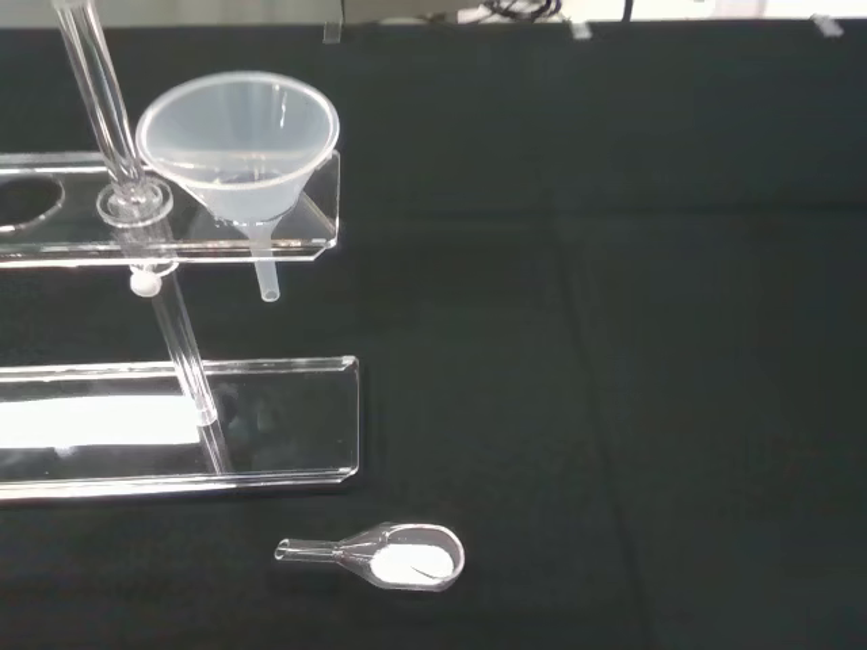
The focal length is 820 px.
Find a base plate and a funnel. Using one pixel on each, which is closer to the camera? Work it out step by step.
Base plate: pixel (106, 429), depth ≈ 53.1 cm
Funnel: pixel (241, 138), depth ≈ 40.2 cm
Comparison: 40.2 < 53.1
Closer to the camera: funnel
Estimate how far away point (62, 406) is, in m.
0.542
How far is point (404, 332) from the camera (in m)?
0.598
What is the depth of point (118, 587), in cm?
46.1
